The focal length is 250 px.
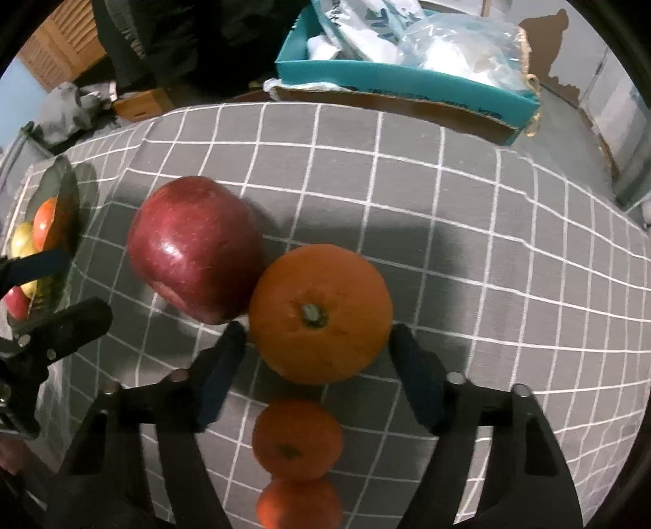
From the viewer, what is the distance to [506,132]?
23.7 cm

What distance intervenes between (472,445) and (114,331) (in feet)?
0.682

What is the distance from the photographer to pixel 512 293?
12.2 cm

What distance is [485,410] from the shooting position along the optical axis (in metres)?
0.056

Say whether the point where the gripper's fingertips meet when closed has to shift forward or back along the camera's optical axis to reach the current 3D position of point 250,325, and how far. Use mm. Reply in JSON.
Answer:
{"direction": "back", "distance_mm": 30}

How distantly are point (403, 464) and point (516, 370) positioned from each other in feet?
0.302

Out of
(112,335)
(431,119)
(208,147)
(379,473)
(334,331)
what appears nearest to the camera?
(334,331)

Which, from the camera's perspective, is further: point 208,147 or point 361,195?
point 208,147

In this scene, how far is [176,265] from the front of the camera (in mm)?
88

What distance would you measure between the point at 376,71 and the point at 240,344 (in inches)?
11.65

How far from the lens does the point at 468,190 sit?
0.425 feet

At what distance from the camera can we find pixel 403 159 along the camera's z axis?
13.8cm

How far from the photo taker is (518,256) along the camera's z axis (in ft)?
0.405

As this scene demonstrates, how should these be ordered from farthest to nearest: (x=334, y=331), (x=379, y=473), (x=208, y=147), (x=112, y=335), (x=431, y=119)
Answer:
(x=431, y=119) > (x=208, y=147) > (x=112, y=335) > (x=379, y=473) > (x=334, y=331)

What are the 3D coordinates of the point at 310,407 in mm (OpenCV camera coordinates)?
(-2, 66, 103)

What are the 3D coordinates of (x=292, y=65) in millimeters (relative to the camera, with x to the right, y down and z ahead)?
(-27, -233, 229)

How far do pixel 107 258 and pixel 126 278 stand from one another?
0.029 meters

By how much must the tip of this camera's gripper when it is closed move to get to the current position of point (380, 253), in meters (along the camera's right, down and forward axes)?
(0.036, -0.042, 0.011)

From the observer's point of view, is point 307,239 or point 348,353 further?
point 307,239

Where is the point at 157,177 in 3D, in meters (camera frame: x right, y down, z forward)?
(-0.126, -0.069, 0.165)

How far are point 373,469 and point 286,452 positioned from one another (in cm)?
6.6

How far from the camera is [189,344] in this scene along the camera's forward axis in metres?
0.137

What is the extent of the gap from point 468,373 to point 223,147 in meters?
0.223

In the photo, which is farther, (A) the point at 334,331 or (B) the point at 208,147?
(B) the point at 208,147

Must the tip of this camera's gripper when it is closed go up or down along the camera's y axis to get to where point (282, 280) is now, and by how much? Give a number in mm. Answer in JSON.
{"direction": "up", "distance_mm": 30}

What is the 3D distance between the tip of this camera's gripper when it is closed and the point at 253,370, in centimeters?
4.5

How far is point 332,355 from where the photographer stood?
3.40 inches
